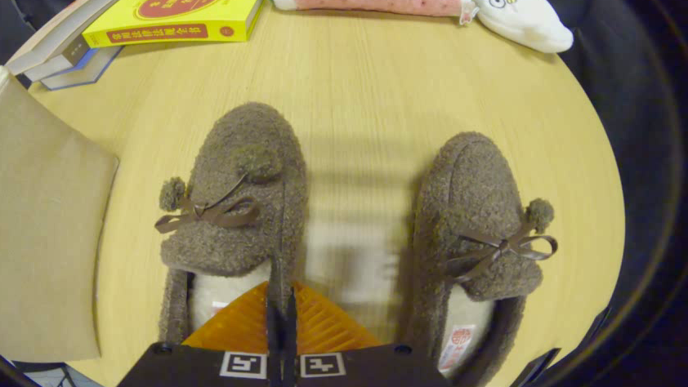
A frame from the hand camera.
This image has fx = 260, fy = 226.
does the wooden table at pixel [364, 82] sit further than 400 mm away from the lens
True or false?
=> False
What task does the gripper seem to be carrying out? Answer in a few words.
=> Picking up or arranging shoes
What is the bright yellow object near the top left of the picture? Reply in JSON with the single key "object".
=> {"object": "book"}
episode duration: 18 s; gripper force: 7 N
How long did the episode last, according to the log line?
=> The episode lasted 18 seconds.
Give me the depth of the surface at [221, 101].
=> Depth: 219 mm.
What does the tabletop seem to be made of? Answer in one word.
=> Wood
